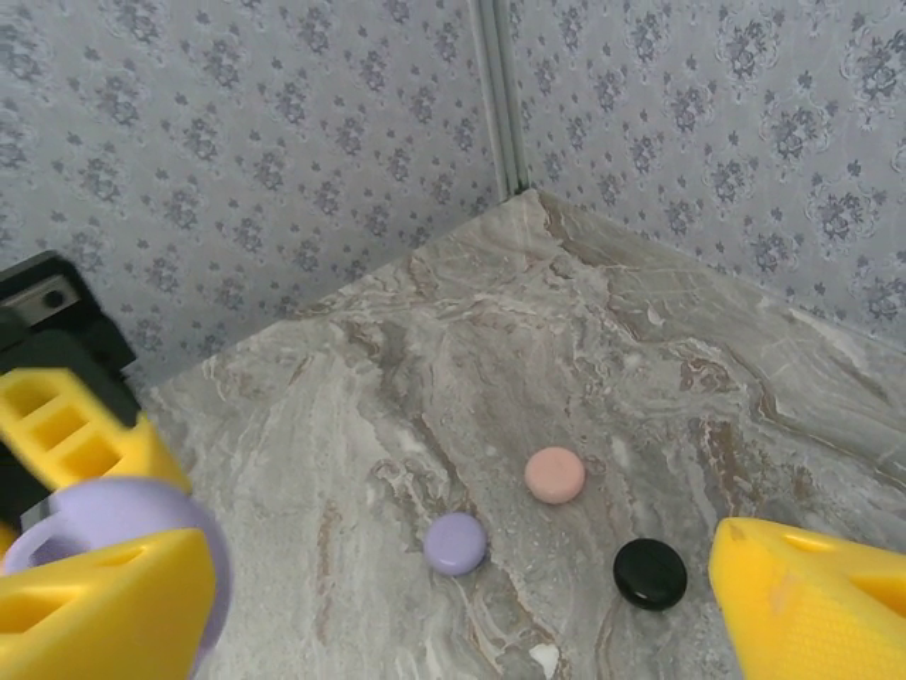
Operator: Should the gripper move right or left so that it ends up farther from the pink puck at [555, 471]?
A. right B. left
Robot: B.
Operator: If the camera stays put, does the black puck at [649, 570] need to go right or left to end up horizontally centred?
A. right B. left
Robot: B.
